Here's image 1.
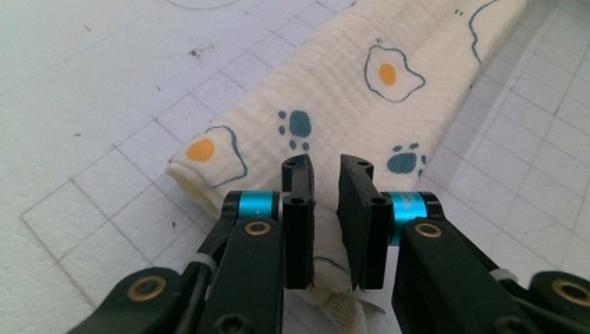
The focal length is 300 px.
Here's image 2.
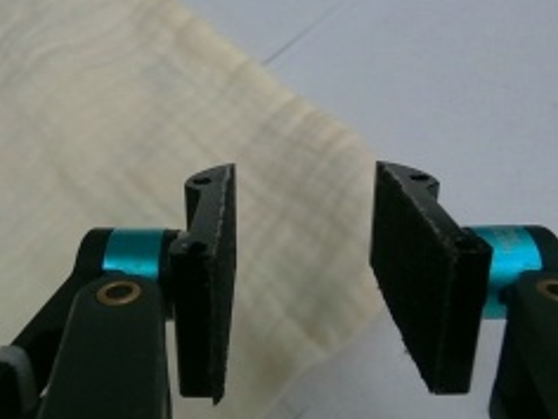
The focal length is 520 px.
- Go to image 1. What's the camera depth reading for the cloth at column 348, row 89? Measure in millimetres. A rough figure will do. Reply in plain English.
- About 124 mm from the camera.
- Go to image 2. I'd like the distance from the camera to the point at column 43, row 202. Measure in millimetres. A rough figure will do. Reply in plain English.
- Approximately 165 mm.
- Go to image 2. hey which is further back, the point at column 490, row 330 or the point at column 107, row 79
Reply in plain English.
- It's the point at column 107, row 79.
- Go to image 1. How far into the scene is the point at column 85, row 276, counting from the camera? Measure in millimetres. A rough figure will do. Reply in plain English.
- Close to 102 mm.
